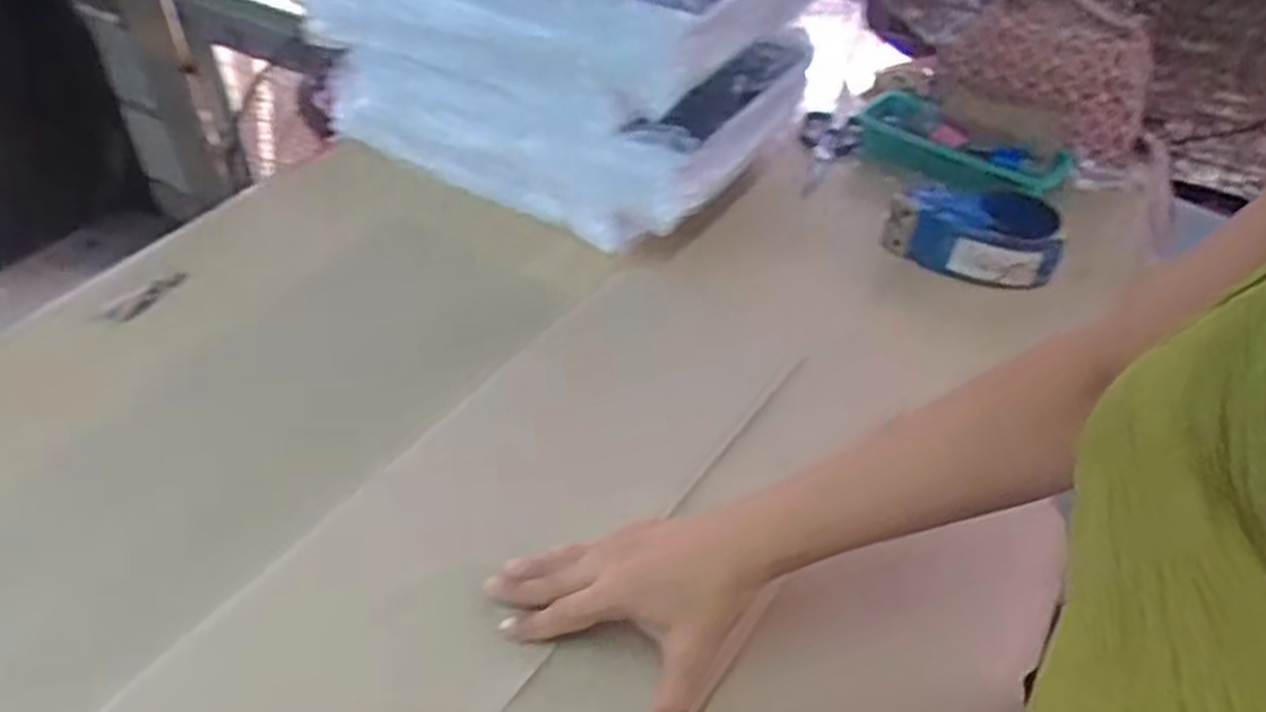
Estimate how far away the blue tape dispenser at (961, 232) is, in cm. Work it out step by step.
Opposite edges: (886, 218), (1063, 254)
True size ≈ 17.5 cm
Apparent size = √((1063 − 886)² + (254 − 218)²) = 181 px
Focal length ≈ 910 px
Distance = focal length × true size / apparent size = 910 × 17.5 / 181 = 88.0 cm
